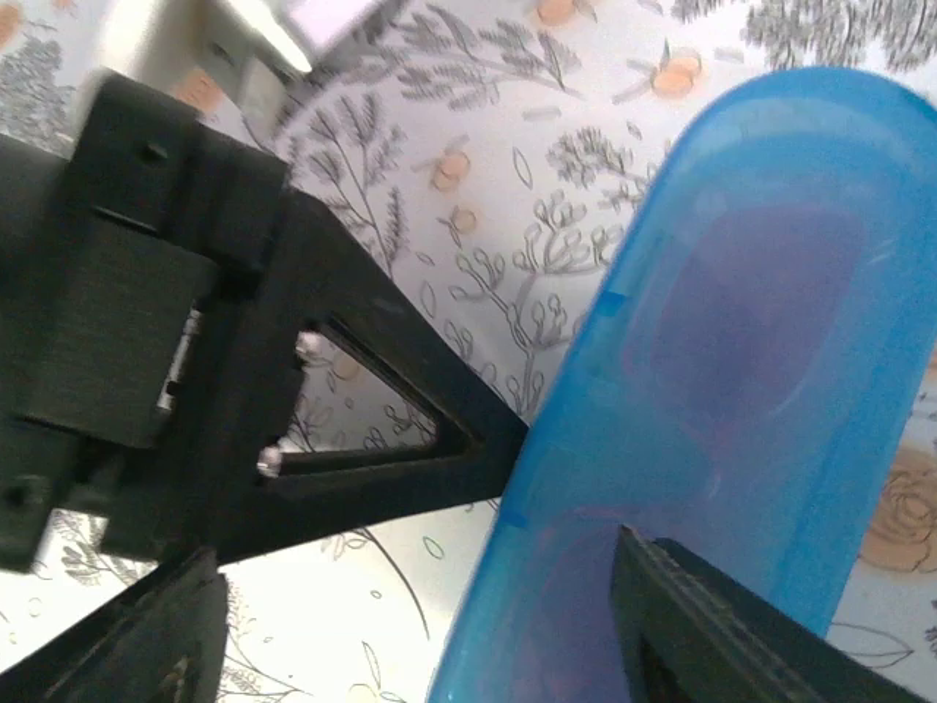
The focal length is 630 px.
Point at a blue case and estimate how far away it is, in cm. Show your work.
Location: (719, 425)
Endpoints: (569, 355), (884, 477)
Apparent span = sqrt((884 - 569)^2 + (477 - 355)^2) = 338 px
Actual span: about 6.2 cm
Distance from the camera = focal length * actual span / apparent span = 630 * 6.2 / 338 = 11.6 cm
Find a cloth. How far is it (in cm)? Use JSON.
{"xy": [478, 147], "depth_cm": 19.3}
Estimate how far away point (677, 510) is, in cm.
12.2
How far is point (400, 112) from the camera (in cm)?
20.7
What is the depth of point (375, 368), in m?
0.134
